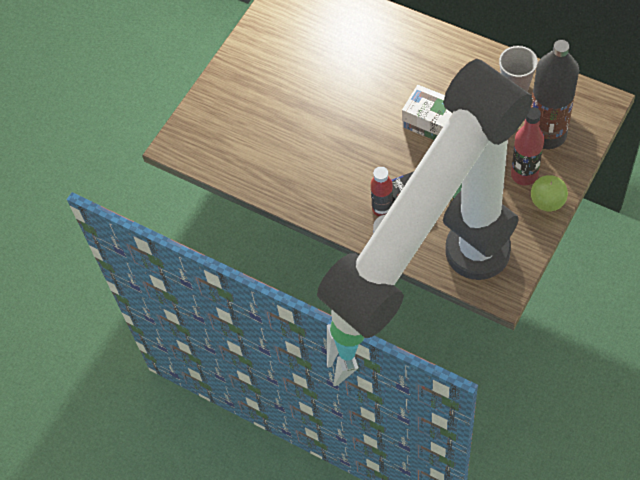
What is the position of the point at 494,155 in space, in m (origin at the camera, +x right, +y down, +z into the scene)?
(0.313, -0.151, 2.193)

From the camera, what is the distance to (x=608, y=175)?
338.3cm

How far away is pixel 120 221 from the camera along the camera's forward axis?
253.9 cm

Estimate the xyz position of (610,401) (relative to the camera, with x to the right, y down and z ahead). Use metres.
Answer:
(0.768, 0.427, 3.236)

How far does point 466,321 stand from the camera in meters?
3.378

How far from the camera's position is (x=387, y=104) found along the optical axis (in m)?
2.800

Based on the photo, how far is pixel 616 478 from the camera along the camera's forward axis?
10.283ft

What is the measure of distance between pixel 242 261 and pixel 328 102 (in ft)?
2.740

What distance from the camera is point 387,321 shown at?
2174mm

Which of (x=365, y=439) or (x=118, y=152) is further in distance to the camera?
(x=118, y=152)

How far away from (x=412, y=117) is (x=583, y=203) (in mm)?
1006

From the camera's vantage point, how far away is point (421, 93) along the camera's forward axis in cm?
272.5

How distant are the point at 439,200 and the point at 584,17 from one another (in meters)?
1.018

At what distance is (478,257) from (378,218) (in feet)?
0.785

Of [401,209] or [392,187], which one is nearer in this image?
[401,209]

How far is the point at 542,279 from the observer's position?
3424 mm

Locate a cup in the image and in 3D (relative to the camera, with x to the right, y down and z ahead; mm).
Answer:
[518,65], at (449, -395, 2769)

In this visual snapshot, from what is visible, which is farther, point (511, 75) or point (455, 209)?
point (511, 75)
